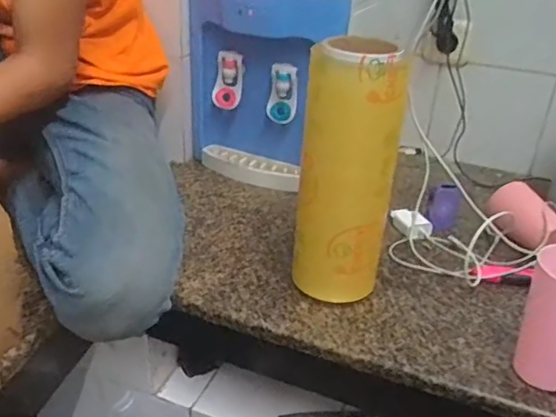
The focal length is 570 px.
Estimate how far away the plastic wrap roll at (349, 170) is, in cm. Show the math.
Edge pixels: (362, 37), (339, 303)
Actual size ≈ 31.6 cm
Size in the image = √((362 - 339)² + (303 - 37)²) = 267 px
Depth = focal length · actual size / size in the image = 570 · 31.6 / 267 = 67.5 cm
